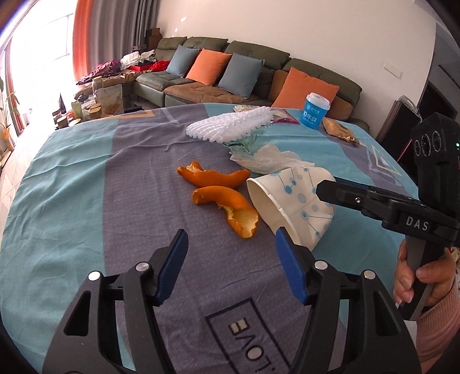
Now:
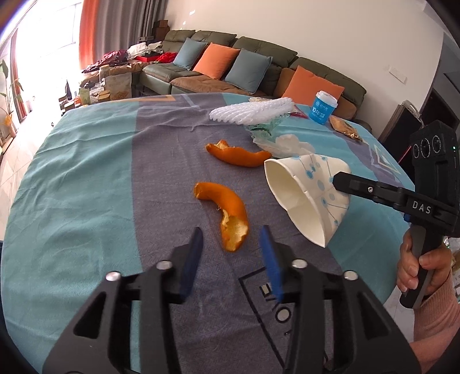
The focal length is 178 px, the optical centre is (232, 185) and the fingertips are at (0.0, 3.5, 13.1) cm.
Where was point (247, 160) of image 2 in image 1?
[221, 183]
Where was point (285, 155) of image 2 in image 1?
[265, 169]
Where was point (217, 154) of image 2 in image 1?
[188, 177]
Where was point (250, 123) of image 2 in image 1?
[222, 141]
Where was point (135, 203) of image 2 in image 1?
[105, 235]
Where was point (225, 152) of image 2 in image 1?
[196, 176]
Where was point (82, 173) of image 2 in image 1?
[60, 202]
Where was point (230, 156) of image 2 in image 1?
[201, 180]
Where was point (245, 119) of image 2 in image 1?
[216, 137]
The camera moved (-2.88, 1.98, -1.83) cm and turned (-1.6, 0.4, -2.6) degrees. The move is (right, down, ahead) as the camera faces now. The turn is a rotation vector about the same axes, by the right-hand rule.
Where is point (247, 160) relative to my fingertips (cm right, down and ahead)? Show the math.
Same point in image 1: (221, 183)
Lens distortion: small
Without the rotation = (221, 183) rotated by (1.6, -0.4, 2.6) degrees = (220, 177)
Shift in x = 220 - 247 = -27 px
Pixels from centre = 220 - 232 = -12 px
Depth = (focal length × move right - pixels from centre × move ahead) / shift = (178 × (-2.88) - (-12) × (-1.83)) / (-27) = (-512.64 - 21.96) / (-27) = -534.6 / (-27) = 19.8 cm
Right of the camera = (x - centre x) × depth / focal length = (247 - 232) × 19.8 / 178 = 1.7 cm
Down from the camera = (y - centre y) × depth / focal length = (160 - 185) × 19.8 / 178 = -2.8 cm
Offset = (right, down, depth) - fingertips = (1.7, -2.8, 19.8) - (0.0, 3.5, 13.1) = (1.7, -6.3, 6.7) cm
Between the fingers? no
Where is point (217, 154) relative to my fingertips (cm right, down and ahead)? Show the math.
Same point in image 1: (188, 177)
Lens distortion: small
Without the rotation = (188, 177) rotated by (1.6, -0.4, 2.6) degrees = (187, 170)
Shift in x = 187 - 217 = -30 px
Pixels from centre = 187 - 232 = -45 px
Depth = (focal length × move right - pixels from centre × move ahead) / shift = (178 × (-2.88) - (-45) × (-1.83)) / (-30) = (-512.64 - 82.35) / (-30) = -594.99 / (-30) = 19.8 cm
Right of the camera = (x - centre x) × depth / focal length = (217 - 232) × 19.8 / 178 = -1.7 cm
Down from the camera = (y - centre y) × depth / focal length = (154 - 185) × 19.8 / 178 = -3.4 cm
Offset = (right, down, depth) - fingertips = (-1.7, -3.4, 19.8) - (0.0, 3.5, 13.1) = (-1.7, -6.9, 6.7) cm
Between the fingers? no
